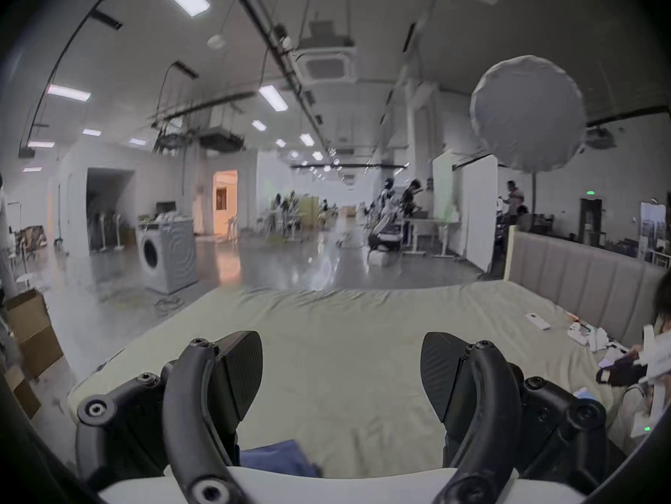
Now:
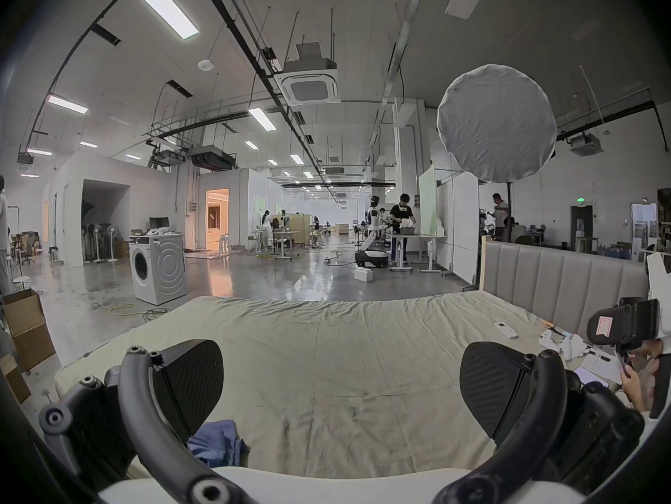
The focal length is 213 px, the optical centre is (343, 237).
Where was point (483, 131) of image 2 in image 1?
[514, 120]
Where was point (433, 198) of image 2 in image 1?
[449, 183]
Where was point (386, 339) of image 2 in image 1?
[421, 334]
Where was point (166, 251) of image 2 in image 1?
[177, 237]
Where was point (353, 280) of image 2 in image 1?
[365, 264]
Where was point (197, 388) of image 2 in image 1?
on the gripper
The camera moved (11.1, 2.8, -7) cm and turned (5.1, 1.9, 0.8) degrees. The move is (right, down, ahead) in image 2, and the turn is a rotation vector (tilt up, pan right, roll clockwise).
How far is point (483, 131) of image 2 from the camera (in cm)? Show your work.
Match in image 1: (514, 120)
Lens distortion: too large to triangulate
Depth by eye ~ 107.3 cm
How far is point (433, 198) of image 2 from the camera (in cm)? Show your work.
Match in image 1: (449, 183)
Lens distortion: too large to triangulate
Depth by eye ~ 400.5 cm
